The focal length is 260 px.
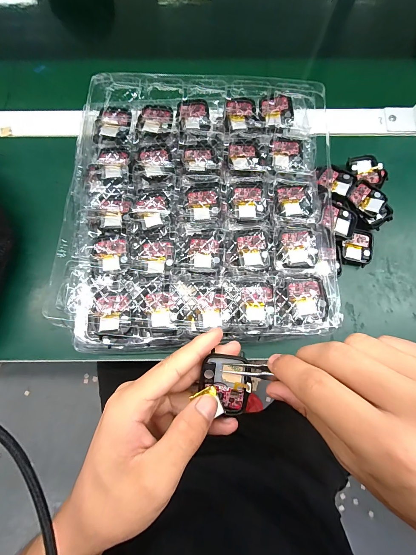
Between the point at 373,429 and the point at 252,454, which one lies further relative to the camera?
the point at 252,454

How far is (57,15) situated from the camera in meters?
0.80

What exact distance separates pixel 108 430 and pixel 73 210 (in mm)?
208

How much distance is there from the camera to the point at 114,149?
291mm

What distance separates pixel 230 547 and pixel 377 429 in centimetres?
23.4

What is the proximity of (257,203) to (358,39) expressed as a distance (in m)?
1.31

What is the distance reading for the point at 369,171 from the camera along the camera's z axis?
1.097ft

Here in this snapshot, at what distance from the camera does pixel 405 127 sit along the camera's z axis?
0.36m

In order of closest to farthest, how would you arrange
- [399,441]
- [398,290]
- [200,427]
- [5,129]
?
[399,441]
[200,427]
[398,290]
[5,129]

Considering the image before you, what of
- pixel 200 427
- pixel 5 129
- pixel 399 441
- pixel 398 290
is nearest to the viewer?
pixel 399 441

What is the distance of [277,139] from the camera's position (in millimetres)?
297

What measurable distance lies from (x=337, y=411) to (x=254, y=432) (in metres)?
0.31

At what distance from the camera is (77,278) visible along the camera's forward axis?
25.4cm

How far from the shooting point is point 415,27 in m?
0.97

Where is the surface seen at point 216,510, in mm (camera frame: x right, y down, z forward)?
(9, 253, 284)

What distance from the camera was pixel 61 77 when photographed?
423 millimetres

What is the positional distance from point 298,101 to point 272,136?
7.2 cm

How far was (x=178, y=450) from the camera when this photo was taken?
161mm

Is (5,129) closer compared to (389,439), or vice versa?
(389,439)

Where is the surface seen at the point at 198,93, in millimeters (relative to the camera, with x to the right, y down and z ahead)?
(-11, -213, 304)

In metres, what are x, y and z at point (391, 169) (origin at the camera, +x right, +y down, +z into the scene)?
(0.245, -0.144, 0.349)
